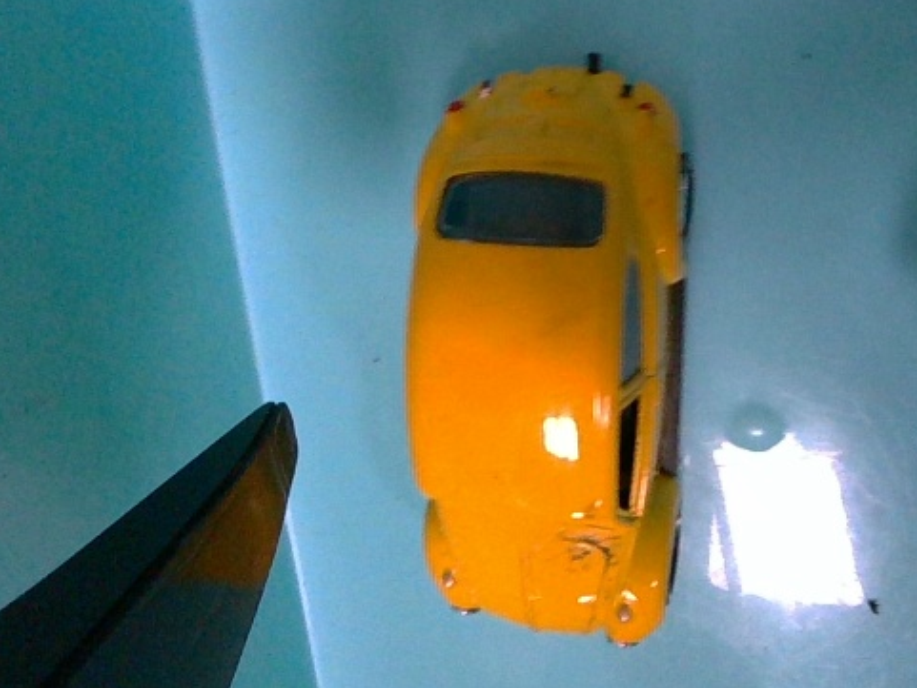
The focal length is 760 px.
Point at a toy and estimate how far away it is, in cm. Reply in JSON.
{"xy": [546, 342], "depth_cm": 10.3}
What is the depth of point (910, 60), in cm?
12.2
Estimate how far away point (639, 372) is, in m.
0.11
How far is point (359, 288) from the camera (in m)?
0.16
